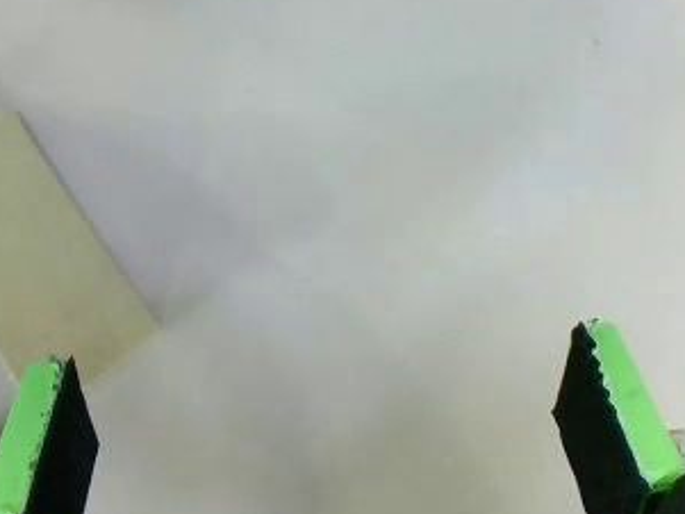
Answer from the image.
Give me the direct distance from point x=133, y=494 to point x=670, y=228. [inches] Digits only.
7.2
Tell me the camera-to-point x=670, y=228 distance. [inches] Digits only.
9.2
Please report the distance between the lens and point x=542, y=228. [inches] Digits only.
9.2
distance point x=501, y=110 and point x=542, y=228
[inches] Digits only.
1.4
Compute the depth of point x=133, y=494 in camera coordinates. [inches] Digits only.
9.7
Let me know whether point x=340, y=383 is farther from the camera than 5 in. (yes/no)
Yes
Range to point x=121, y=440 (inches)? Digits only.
9.7
